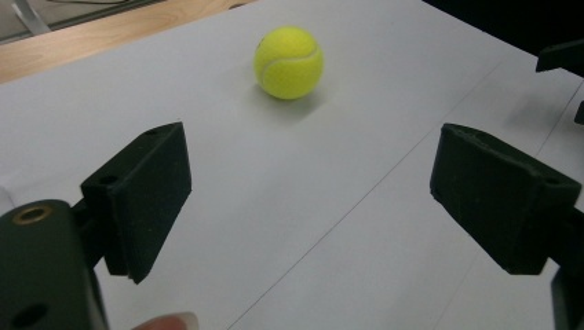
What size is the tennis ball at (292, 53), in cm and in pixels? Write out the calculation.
Physical size ≈ 6.2 cm
Opposite edges: (273, 93), (304, 31)
Size in the image = √((304 − 273)² + (93 − 31)²) = 69 px
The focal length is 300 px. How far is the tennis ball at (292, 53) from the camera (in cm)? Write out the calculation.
Depth = focal length × physical size / size in the image = 300 × 6.2 / 69 = 27.0 cm
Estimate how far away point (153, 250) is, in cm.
7.8
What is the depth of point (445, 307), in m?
0.201
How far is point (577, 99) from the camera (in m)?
0.376
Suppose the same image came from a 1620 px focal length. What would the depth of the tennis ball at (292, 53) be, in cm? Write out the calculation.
Depth = focal length × physical size / size in the image = 1620 × 6.2 / 69 = 145.6 cm
